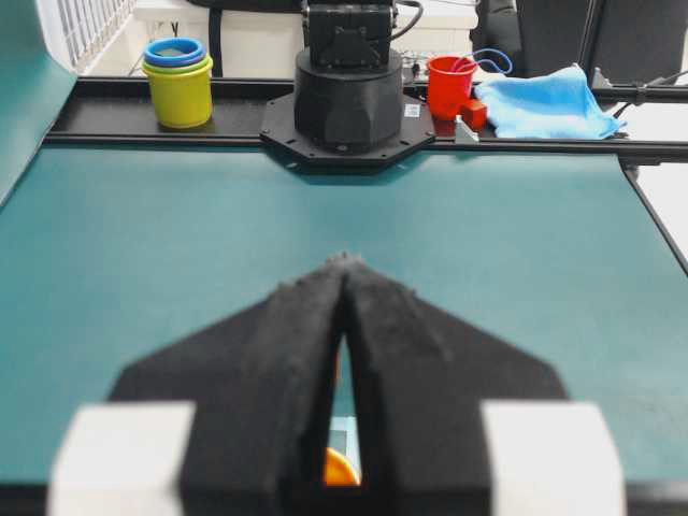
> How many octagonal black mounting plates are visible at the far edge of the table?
There is one octagonal black mounting plate visible.
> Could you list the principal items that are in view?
In view are a teal tabletop, a black robot base, a yellow-green cup with blue rims stacked in it, a red cup, a small red block, a light blue cloth, a partly hidden orange object and the dark gripper fingers.
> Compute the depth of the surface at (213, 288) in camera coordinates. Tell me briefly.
About 23.9in from the camera.
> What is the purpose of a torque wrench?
A torque wrench is used to tighten a fastener to a specified torque.
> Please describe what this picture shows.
The picture shows a view over dark gripper fingers toward a teal work surface, with a black robotic base mounted at the far edge and colourful containers and a cloth placed near it.
